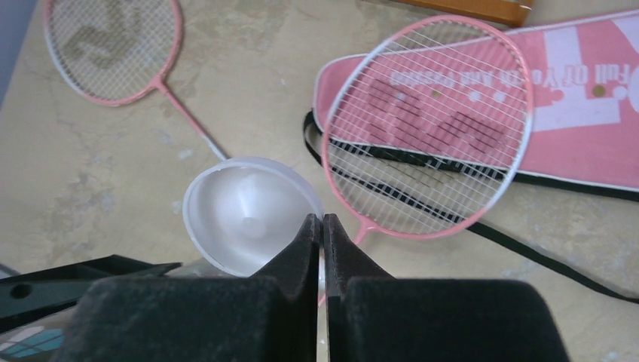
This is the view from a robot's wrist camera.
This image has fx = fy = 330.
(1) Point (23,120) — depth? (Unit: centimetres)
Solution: Its depth is about 48.8 centimetres.
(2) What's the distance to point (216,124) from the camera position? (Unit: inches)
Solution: Around 16.7 inches.
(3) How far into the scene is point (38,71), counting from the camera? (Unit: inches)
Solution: It's roughly 19.2 inches from the lens.
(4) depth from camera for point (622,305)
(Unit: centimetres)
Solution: Its depth is about 32.9 centimetres.
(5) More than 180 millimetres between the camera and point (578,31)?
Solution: Yes.
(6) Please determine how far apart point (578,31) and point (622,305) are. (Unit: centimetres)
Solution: It comes to 27.8 centimetres.
